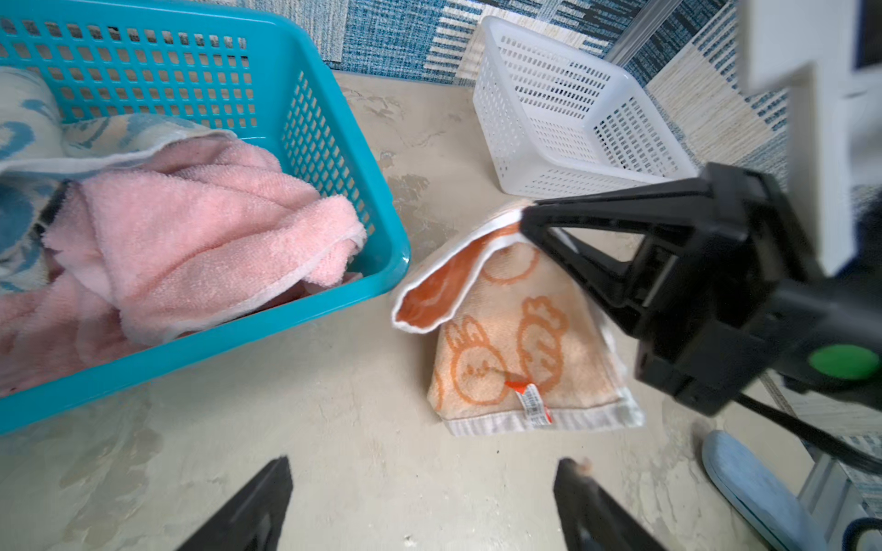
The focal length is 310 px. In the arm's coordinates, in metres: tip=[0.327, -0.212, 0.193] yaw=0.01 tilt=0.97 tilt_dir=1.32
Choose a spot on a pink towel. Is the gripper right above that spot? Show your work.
Pink towel: pixel (182, 239)
Going straight down, the gripper lands at: (339, 435)
Offset right in the picture ≈ -0.119 m
Offset up in the picture ≈ 0.106 m
Picture right, in the arm's axes = (cos(yaw), sin(yaw)) = (cos(0.01), sin(0.01)) = (1.000, 0.010)
Picture up, in the arm's axes = (-sin(yaw), cos(yaw)) = (-0.010, 1.000)
Move = offset right × picture right + offset up × picture up = -0.119 × (1.000, 0.010) + 0.106 × (-0.010, 1.000) = (-0.120, 0.105) m
New position = tip + move = (0.327, -0.212) + (-0.120, 0.105) = (0.207, -0.107) m
Length of the move = √((-0.120)² + 0.105²) = 0.159 m
Lined up (within 0.02 m)? 0.159 ≥ 0.02, so no
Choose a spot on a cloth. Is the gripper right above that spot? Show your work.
Cloth: pixel (99, 142)
Going straight down, the gripper lands at: (339, 435)
Offset right in the picture ≈ -0.196 m
Offset up in the picture ≈ 0.179 m
Picture right, in the arm's axes = (cos(yaw), sin(yaw)) = (cos(0.01), sin(0.01)) = (1.000, 0.010)
Picture up, in the arm's axes = (-sin(yaw), cos(yaw)) = (-0.010, 1.000)
Move = offset right × picture right + offset up × picture up = -0.196 × (1.000, 0.010) + 0.179 × (-0.010, 1.000) = (-0.198, 0.177) m
New position = tip + move = (0.327, -0.212) + (-0.198, 0.177) = (0.129, -0.035) m
Length of the move = √((-0.198)² + 0.177²) = 0.266 m
Lined up (within 0.02 m)? 0.266 ≥ 0.02, so no
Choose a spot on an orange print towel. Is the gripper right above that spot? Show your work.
Orange print towel: pixel (528, 366)
Going straight down, the gripper lands at: (339, 435)
Offset right in the picture ≈ 0.115 m
Offset up in the picture ≈ 0.041 m
Picture right, in the arm's axes = (cos(yaw), sin(yaw)) = (cos(0.01), sin(0.01)) = (1.000, 0.010)
Picture up, in the arm's axes = (-sin(yaw), cos(yaw)) = (-0.010, 1.000)
Move = offset right × picture right + offset up × picture up = 0.115 × (1.000, 0.010) + 0.041 × (-0.010, 1.000) = (0.115, 0.042) m
New position = tip + move = (0.327, -0.212) + (0.115, 0.042) = (0.442, -0.170) m
Length of the move = √(0.115² + 0.042²) = 0.122 m
Lined up (within 0.02 m)? 0.122 ≥ 0.02, so no
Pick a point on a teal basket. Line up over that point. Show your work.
Teal basket: pixel (222, 67)
Going straight down, the gripper lands at: (339, 435)
Offset right in the picture ≈ -0.140 m
Offset up in the picture ≈ 0.275 m
Picture right, in the arm's axes = (cos(yaw), sin(yaw)) = (cos(0.01), sin(0.01)) = (1.000, 0.010)
Picture up, in the arm's axes = (-sin(yaw), cos(yaw)) = (-0.010, 1.000)
Move = offset right × picture right + offset up × picture up = -0.140 × (1.000, 0.010) + 0.275 × (-0.010, 1.000) = (-0.143, 0.274) m
New position = tip + move = (0.327, -0.212) + (-0.143, 0.274) = (0.184, 0.062) m
Length of the move = √((-0.143)² + 0.274²) = 0.309 m
Lined up before moving (within 0.02 m)? 0.309 ≥ 0.02, so no
